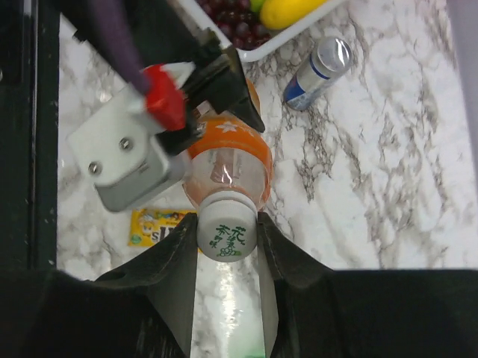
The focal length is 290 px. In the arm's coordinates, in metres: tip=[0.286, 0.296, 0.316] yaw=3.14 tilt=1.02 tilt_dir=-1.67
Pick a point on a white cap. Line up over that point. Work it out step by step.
White cap: pixel (226, 234)
Spot straight below the gripper: (229, 219)
Error right in the image ~ -0.003 m
Error up in the image ~ -0.007 m
Image right, in the arm's axes = (cos(yaw), sin(yaw)) = (cos(3.14), sin(3.14)) = (-1.000, 0.002)
Image up, in the arm's axes = (-sin(yaw), cos(yaw)) = (-0.002, -1.000)
Move = error right * image right + error up * image up = -0.003 * (-1.000, 0.002) + (-0.007) * (-0.002, -1.000) = (0.003, 0.007) m
Goal = tip + move = (0.286, 0.296) + (0.003, 0.007) = (0.289, 0.303) m
Distance to move = sqrt(0.003**2 + 0.007**2) = 0.008 m
Lined up to begin with (within 0.02 m)? 0.008 < 0.02, so yes
